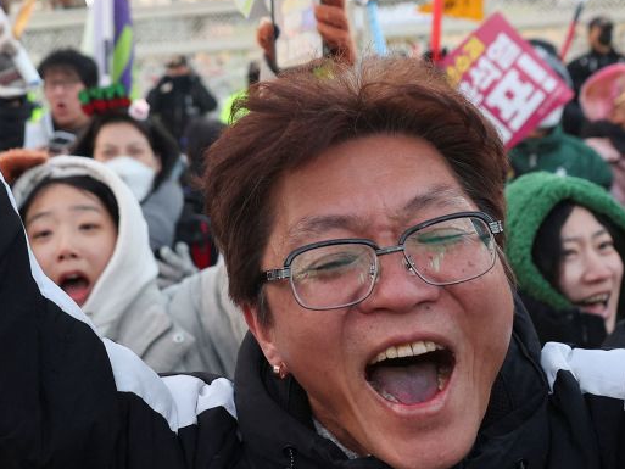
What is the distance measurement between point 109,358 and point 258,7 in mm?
1776

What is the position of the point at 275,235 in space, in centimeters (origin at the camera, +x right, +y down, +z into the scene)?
(-5, 0, 136)

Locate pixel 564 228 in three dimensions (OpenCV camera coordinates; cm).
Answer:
(66, -2, 252)

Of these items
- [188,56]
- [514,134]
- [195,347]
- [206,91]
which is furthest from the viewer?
[188,56]

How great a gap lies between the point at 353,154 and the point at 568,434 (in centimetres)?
49

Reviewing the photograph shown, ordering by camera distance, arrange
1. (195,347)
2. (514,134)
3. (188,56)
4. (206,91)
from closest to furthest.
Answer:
(195,347) → (514,134) → (206,91) → (188,56)

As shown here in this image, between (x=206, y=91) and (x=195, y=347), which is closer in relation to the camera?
(x=195, y=347)

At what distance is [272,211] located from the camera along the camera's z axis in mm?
1371

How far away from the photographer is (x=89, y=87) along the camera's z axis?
16.1 ft

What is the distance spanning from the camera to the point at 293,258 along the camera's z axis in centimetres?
130

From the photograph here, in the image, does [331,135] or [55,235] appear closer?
[331,135]

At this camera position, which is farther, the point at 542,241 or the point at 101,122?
the point at 101,122

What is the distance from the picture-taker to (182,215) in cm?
419

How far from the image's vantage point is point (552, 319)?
245 cm

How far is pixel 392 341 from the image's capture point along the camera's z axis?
4.20 feet

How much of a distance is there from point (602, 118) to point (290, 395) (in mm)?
4630

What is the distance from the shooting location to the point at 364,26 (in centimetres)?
352

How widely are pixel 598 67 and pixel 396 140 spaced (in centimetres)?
693

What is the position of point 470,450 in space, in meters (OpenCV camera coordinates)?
(0.21, 0.29, 1.27)

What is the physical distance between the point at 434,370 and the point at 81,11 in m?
15.6

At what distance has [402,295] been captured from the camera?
1.27m

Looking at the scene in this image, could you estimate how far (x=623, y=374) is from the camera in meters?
1.40

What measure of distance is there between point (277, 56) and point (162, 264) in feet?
3.79
